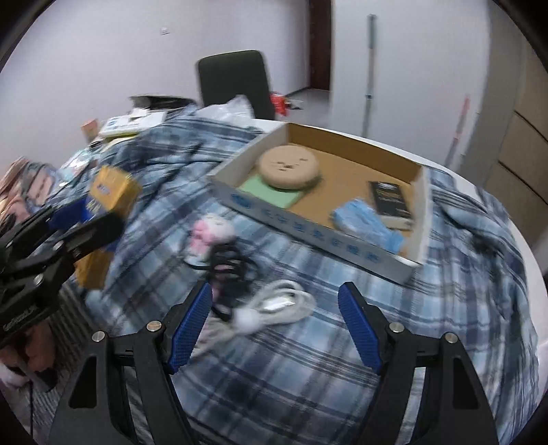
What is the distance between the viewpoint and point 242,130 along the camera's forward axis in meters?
0.338

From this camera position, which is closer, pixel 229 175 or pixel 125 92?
pixel 229 175

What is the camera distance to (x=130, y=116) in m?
0.393

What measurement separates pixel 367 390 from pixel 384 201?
0.664 feet

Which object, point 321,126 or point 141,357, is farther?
point 321,126

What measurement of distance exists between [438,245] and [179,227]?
328 mm

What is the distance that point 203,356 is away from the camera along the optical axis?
14.6cm

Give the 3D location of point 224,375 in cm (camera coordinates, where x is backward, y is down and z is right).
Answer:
(-13.6, 11.8, -3.9)

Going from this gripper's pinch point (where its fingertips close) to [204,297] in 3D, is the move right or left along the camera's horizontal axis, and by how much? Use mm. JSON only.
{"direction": "left", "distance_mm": 37}

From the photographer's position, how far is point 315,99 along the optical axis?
115.82 inches

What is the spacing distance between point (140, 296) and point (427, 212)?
0.321 meters

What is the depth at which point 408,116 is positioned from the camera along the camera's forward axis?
3.102 feet

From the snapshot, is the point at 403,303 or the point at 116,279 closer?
the point at 403,303

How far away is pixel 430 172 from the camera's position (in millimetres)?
302

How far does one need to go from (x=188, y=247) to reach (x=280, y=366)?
0.514ft

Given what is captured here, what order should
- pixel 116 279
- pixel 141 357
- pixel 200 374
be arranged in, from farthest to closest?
pixel 116 279, pixel 200 374, pixel 141 357

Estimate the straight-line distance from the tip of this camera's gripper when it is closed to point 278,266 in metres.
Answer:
0.072

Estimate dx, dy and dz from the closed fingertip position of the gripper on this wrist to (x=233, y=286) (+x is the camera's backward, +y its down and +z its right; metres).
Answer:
(-0.043, 0.013, -0.035)

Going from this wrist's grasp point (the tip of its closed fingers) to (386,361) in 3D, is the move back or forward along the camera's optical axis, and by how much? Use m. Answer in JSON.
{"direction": "back", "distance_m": 0.073}

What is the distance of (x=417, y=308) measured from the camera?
16.0cm

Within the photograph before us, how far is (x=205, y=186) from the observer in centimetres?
28.5

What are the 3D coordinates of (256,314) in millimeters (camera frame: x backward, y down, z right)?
(-153, 66, -13)

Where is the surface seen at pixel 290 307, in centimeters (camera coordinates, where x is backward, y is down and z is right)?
(-16.4, 6.5, 1.5)

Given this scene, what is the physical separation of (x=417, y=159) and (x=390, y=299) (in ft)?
1.071

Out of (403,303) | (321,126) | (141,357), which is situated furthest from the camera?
(321,126)

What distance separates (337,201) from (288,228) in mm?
83

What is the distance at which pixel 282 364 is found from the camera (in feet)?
0.468
